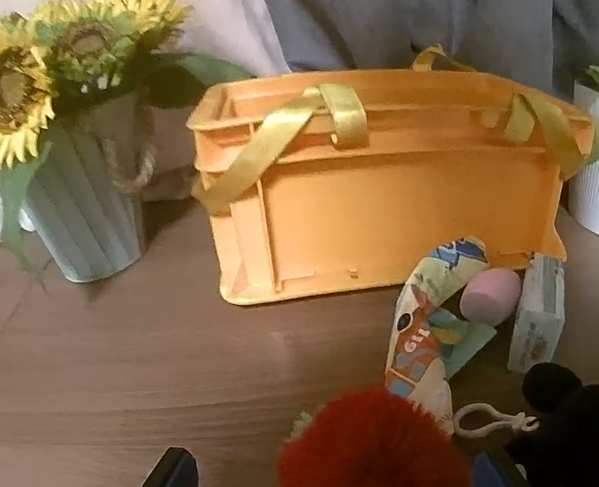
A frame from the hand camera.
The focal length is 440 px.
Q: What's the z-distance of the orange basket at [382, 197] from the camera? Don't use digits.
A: Two hundred ninety-two millimetres.
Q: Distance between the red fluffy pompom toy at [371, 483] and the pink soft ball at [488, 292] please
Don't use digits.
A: One hundred eighty-three millimetres.
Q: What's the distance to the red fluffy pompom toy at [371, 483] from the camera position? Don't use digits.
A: One hundred twenty millimetres.
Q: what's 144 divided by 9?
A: 16
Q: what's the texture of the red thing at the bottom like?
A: fluffy and furry
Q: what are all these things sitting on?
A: they're on a brown wood-grain surface.
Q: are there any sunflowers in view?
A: yes, on the left
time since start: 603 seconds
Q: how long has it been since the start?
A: it's been 603 seconds.
